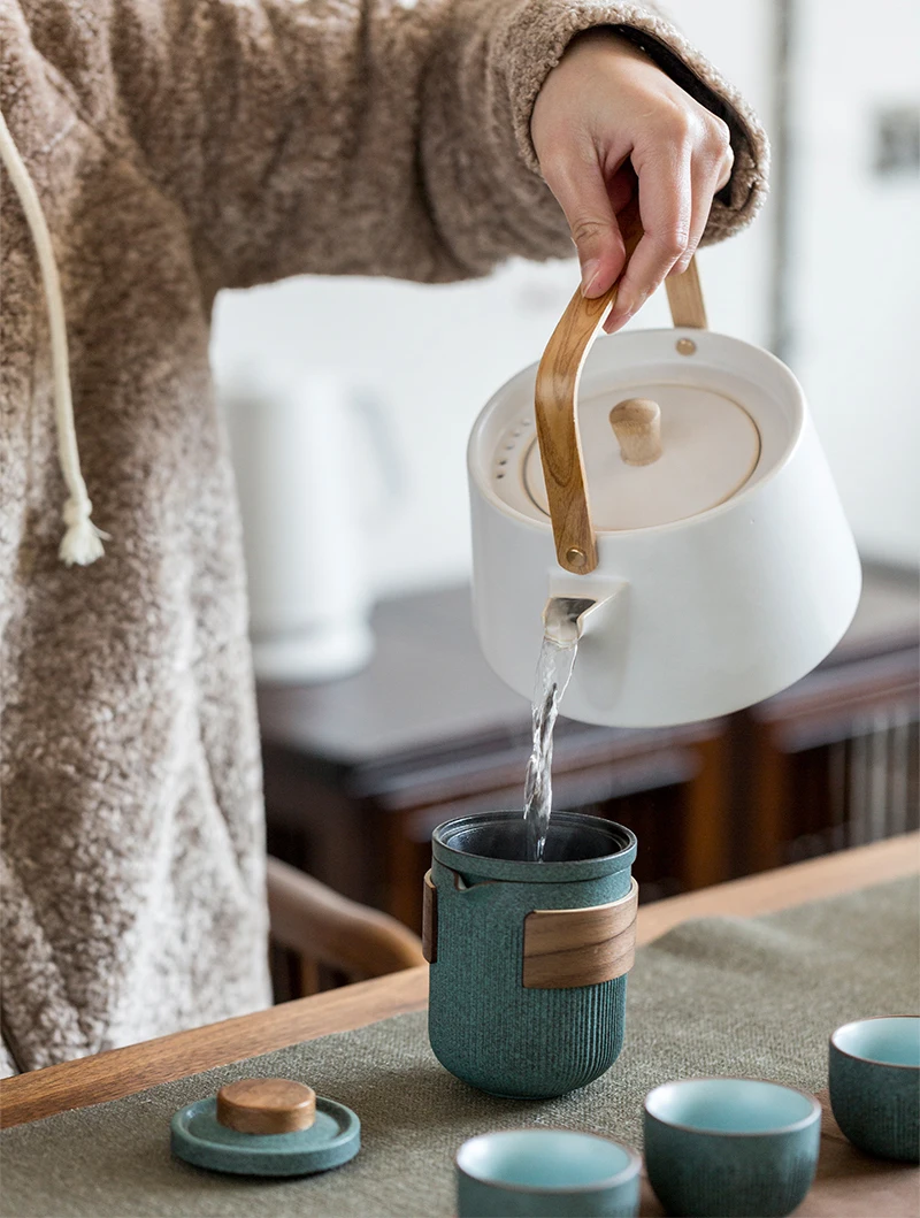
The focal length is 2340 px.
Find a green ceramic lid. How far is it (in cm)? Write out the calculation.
Position in the image: (266, 1149)
Endpoints: (170, 1141), (359, 1143)
Size in the image = √((359 - 170)² + (1143 - 1141)²) = 189 px
Real size ≈ 7.3 cm
Depth = focal length × real size / size in the image = 2340 × 7.3 / 189 = 90.4 cm
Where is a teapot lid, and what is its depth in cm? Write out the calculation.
Position in the image: (679, 460)
Endpoints: (523, 485), (759, 434)
Size in the image = √((759 - 523)² + (485 - 434)²) = 241 px
Real size ≈ 10.6 cm
Depth = focal length × real size / size in the image = 2340 × 10.6 / 241 = 102.9 cm
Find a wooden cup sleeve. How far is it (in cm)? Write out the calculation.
Position in the image: (580, 944)
Endpoints: (523, 967), (635, 922)
Size in the image = √((635 - 523)² + (967 - 922)²) = 121 px
Real size ≈ 4.9 cm
Depth = focal length × real size / size in the image = 2340 × 4.9 / 121 = 94.8 cm
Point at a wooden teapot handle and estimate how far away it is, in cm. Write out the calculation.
Position in the image: (567, 400)
Endpoints: (559, 565), (636, 204)
Size in the image = √((636 - 559)² + (565 - 204)²) = 369 px
Real size ≈ 15.3 cm
Depth = focal length × real size / size in the image = 2340 × 15.3 / 369 = 97.0 cm
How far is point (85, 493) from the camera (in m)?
1.146
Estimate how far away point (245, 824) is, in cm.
124.7
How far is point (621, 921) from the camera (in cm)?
96.7
